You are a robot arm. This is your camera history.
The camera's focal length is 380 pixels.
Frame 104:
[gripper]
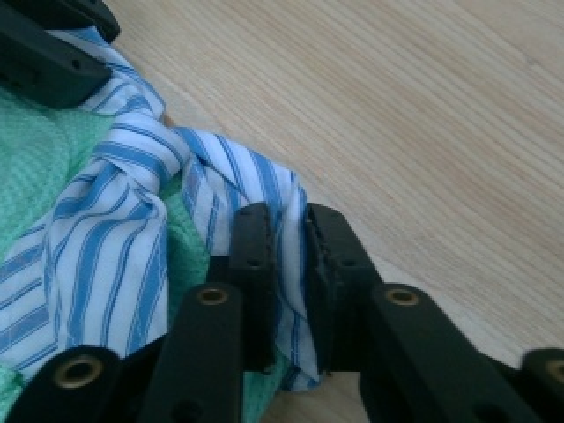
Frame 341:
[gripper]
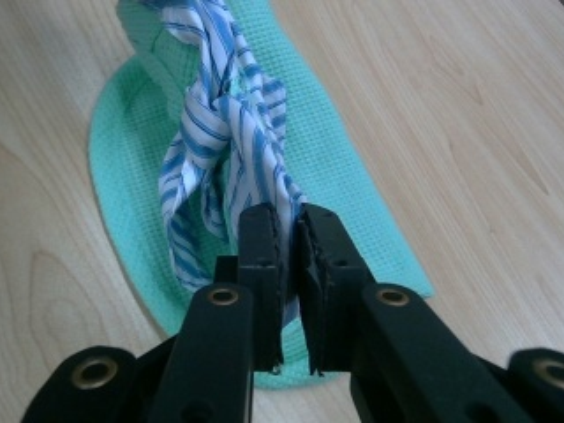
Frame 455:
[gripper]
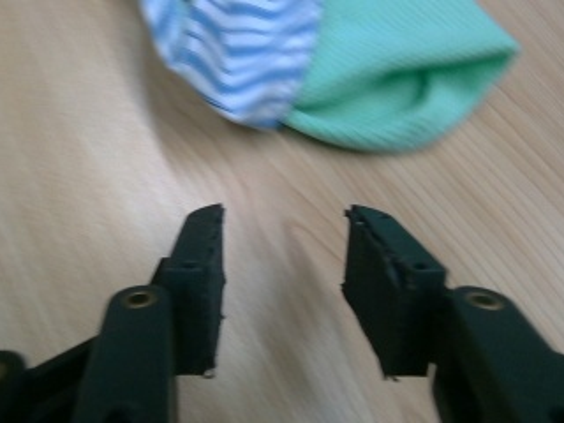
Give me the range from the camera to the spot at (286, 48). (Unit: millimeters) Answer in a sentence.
The photo places the spot at (286, 48) at a depth of 134 millimetres.
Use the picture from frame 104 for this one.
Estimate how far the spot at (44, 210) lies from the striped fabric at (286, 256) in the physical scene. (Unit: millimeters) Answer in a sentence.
As the crow flies, the striped fabric at (286, 256) to the spot at (44, 210) is 65 millimetres.
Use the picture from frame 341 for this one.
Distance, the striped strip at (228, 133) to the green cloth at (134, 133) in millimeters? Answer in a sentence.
Going straight from the striped strip at (228, 133) to the green cloth at (134, 133) covers 88 millimetres.
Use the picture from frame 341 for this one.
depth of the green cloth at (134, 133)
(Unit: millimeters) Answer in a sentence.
Along the camera's viewing axis, the green cloth at (134, 133) is 169 millimetres out.
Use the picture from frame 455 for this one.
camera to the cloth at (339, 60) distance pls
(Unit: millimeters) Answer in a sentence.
The distance between the lens and the cloth at (339, 60) is 144 millimetres.
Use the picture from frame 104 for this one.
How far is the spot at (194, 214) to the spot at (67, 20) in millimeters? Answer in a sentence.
Measured in 3D, the distance from the spot at (194, 214) to the spot at (67, 20) is 83 millimetres.
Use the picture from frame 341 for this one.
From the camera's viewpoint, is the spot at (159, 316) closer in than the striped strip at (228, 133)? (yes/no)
no
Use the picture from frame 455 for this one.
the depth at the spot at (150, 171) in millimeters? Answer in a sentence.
The depth of the spot at (150, 171) is 122 millimetres.
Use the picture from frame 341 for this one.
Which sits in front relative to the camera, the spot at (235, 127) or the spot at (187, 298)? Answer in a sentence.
Comparing the spot at (235, 127) and the spot at (187, 298), the smaller distance from the camera belongs to the spot at (235, 127).
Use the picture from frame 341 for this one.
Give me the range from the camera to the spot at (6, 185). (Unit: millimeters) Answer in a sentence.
Measured from the camera, the spot at (6, 185) is 142 millimetres away.
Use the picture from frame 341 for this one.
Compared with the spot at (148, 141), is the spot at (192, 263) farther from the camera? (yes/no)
no
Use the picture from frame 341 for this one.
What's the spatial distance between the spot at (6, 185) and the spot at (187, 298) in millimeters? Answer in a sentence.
Measured in 3D, the distance from the spot at (6, 185) to the spot at (187, 298) is 84 millimetres.
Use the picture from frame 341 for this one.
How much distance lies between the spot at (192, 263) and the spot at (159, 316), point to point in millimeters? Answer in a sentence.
A string stretched from the spot at (192, 263) to the spot at (159, 316) would measure 31 millimetres.
